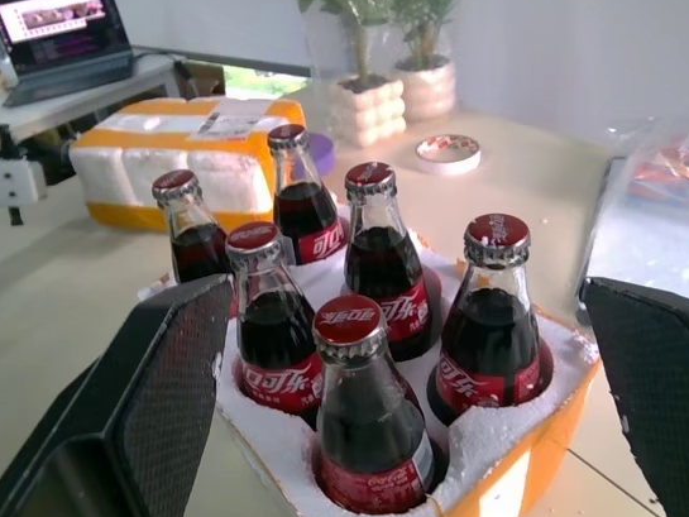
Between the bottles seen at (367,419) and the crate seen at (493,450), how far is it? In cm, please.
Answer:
Best guess: 6.4 cm.
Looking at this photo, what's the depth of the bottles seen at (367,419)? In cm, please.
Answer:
Close to 19.6 cm.
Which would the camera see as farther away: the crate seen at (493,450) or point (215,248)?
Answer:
point (215,248)
